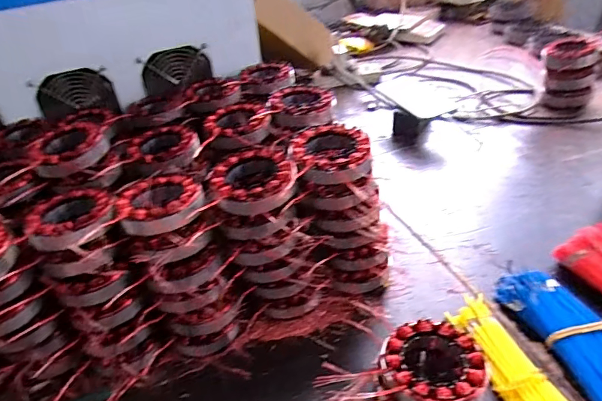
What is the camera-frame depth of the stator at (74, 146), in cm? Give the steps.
Opposite edges: (33, 163), (107, 132)
Actual size across the line of sight: about 9.6 cm
Size in the image = sqrt((107 - 33)^2 + (163 - 132)^2) = 80 px
Focal length: about 430 px
Depth = focal length * actual size / size in the image = 430 * 9.6 / 80 = 51.6 cm
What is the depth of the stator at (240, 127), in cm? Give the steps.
Opposite edges: (203, 132), (271, 118)
Actual size across the line of sight: about 9.1 cm
Size in the image = sqrt((271 - 203)^2 + (132 - 118)^2) = 69 px
Depth = focal length * actual size / size in the image = 430 * 9.1 / 69 = 56.7 cm
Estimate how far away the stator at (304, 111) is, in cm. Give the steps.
Opposite edges: (271, 114), (335, 97)
Actual size across the line of sight: about 8.8 cm
Size in the image = sqrt((335 - 271)^2 + (114 - 97)^2) = 66 px
Depth = focal length * actual size / size in the image = 430 * 8.8 / 66 = 57.3 cm
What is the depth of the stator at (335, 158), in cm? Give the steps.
Opposite edges: (289, 154), (371, 154)
Actual size across the line of sight: about 8.8 cm
Size in the image = 371 - 289 = 82 px
Depth = focal length * actual size / size in the image = 430 * 8.8 / 82 = 46.1 cm
